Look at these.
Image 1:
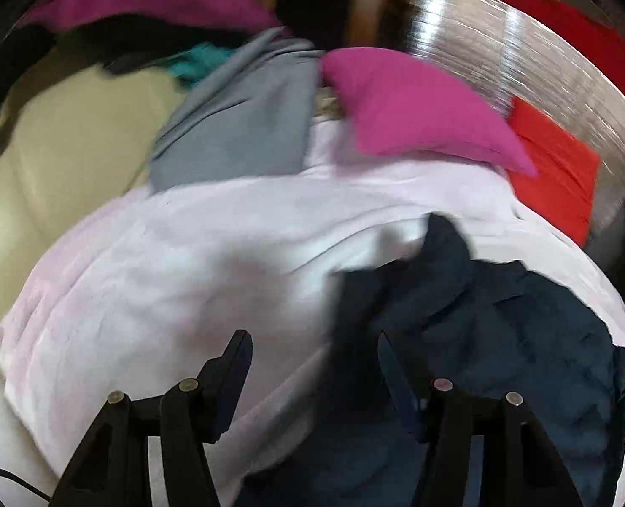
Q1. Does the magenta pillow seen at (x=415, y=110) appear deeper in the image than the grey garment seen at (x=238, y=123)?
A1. No.

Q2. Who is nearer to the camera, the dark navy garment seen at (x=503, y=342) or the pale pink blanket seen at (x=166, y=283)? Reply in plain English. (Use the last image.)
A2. Weighing the dark navy garment seen at (x=503, y=342) against the pale pink blanket seen at (x=166, y=283) for camera distance, the nearer is the dark navy garment.

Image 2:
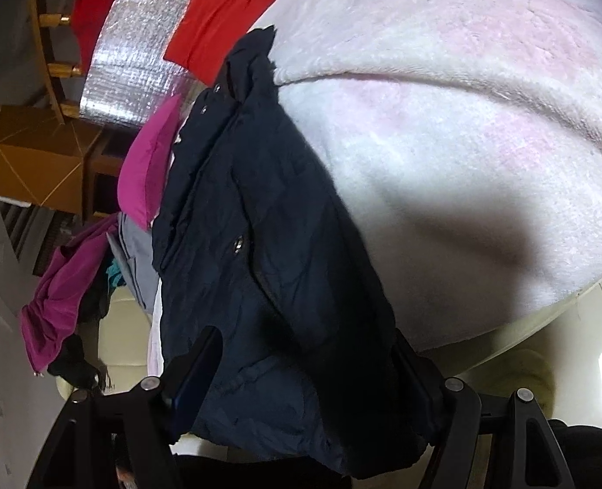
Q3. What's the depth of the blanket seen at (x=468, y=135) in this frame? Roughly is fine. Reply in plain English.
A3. From the viewpoint of this photo, the blanket seen at (x=468, y=135) is 9 cm away.

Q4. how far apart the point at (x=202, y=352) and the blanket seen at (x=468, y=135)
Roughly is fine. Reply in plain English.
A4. The actual distance between the point at (x=202, y=352) and the blanket seen at (x=468, y=135) is close to 14 cm.

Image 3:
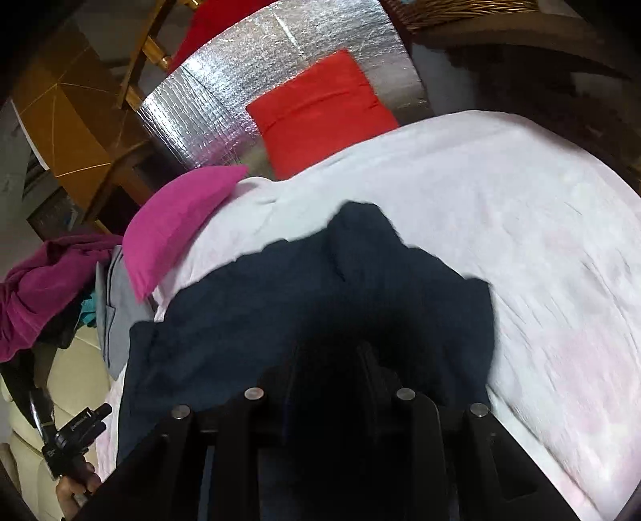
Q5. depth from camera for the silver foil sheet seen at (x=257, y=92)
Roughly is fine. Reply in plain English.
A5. The camera sees the silver foil sheet seen at (x=257, y=92) at a depth of 65 cm.

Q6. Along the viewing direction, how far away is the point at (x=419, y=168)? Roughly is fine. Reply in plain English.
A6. The camera sees the point at (x=419, y=168) at a depth of 34 cm.

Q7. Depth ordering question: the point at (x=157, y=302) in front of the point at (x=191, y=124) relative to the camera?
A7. Yes.

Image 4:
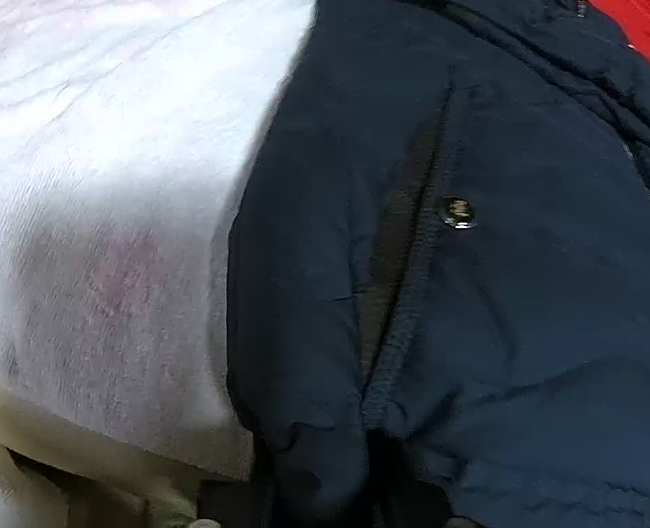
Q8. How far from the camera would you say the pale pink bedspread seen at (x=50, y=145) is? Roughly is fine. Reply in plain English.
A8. The camera is separated from the pale pink bedspread seen at (x=50, y=145) by 17 cm.

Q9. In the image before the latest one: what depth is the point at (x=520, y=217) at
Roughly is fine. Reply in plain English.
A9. The distance from the camera to the point at (x=520, y=217) is 20 cm.

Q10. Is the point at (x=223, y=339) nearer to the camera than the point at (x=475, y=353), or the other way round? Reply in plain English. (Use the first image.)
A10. For the point at (x=475, y=353) versus the point at (x=223, y=339), closer to the camera is the point at (x=475, y=353).

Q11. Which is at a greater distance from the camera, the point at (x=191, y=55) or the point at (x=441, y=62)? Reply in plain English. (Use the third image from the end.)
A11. Of the point at (x=191, y=55) and the point at (x=441, y=62), the more distant from the viewpoint is the point at (x=191, y=55).

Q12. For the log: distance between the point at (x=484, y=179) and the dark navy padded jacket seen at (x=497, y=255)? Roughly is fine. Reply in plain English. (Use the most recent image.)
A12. The direct distance between the point at (x=484, y=179) and the dark navy padded jacket seen at (x=497, y=255) works out to 4 cm.

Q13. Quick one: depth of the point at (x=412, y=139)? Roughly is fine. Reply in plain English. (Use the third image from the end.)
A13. The distance between the lens and the point at (x=412, y=139) is 11 cm.

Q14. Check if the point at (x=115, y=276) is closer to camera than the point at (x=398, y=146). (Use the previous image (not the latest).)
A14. No.

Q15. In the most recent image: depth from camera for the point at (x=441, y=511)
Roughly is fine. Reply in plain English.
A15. Seen from the camera, the point at (x=441, y=511) lies at a depth of 7 cm.

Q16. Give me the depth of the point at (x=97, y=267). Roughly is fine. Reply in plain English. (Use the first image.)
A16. In camera coordinates, the point at (x=97, y=267) has a depth of 23 cm.

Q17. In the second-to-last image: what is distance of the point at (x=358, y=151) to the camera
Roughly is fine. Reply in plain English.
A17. The point at (x=358, y=151) appears at a camera distance of 49 cm.

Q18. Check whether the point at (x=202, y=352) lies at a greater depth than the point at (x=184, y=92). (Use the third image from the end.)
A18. No.

